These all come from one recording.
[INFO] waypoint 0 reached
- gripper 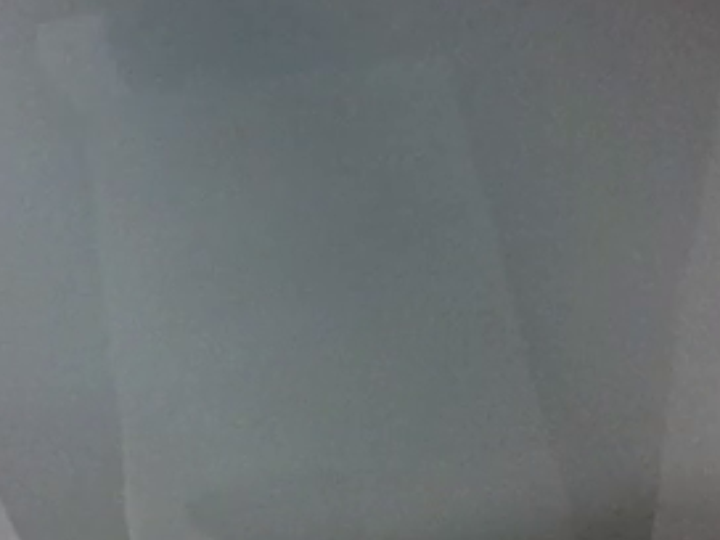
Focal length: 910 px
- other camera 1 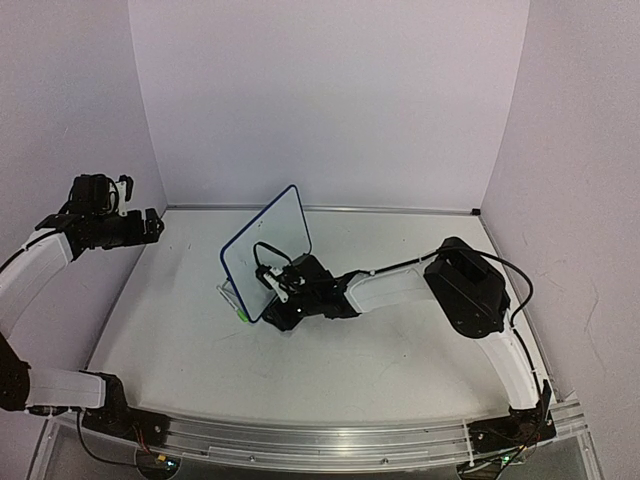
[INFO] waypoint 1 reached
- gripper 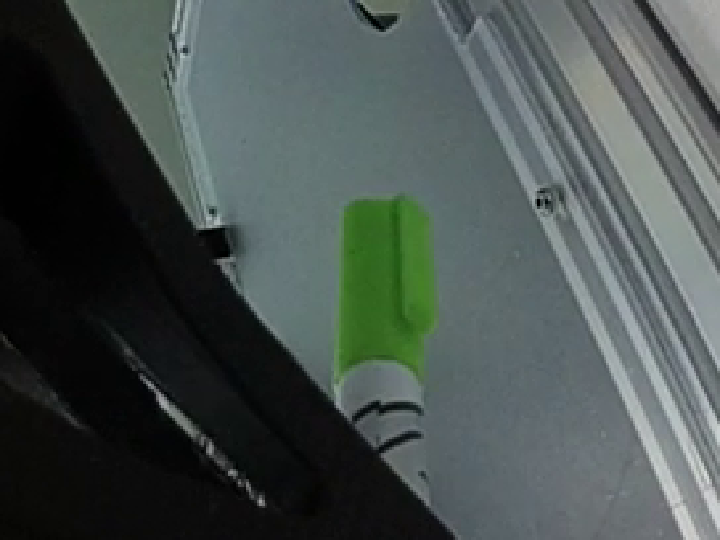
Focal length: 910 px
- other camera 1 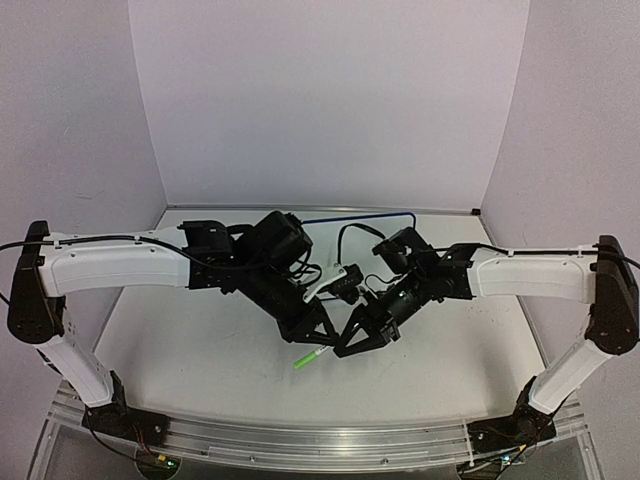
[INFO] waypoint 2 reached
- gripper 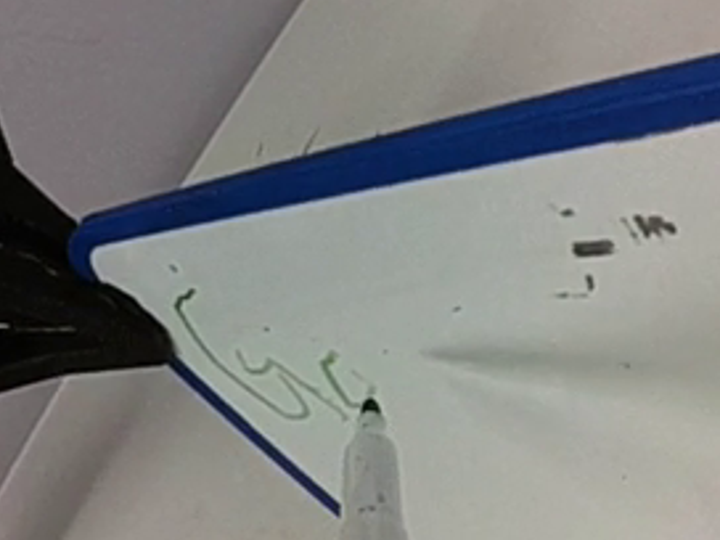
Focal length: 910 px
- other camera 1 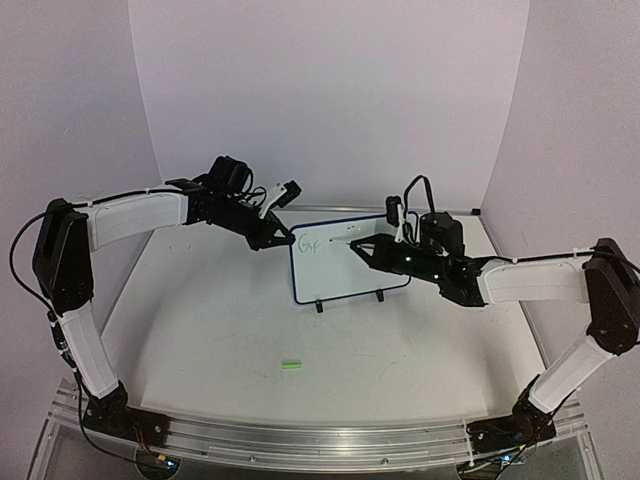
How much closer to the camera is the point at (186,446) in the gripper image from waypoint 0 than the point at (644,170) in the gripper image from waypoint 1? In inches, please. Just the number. 7.5
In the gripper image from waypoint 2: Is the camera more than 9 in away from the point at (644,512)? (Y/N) N
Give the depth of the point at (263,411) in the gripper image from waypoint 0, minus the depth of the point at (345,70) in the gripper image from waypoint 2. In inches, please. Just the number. -22.0
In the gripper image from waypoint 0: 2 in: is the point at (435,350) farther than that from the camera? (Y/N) Y
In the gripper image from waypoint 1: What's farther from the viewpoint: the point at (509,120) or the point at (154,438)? point at (509,120)
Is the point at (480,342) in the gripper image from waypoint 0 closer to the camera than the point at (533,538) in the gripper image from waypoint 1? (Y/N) Y
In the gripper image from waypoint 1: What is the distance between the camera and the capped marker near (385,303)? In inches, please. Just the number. 4.4
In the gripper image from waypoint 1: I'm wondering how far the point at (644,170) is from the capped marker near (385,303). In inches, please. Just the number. 8.1
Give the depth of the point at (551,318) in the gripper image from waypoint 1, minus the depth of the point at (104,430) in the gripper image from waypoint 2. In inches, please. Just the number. -9.9
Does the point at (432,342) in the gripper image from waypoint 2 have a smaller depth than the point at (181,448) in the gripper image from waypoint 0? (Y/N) N
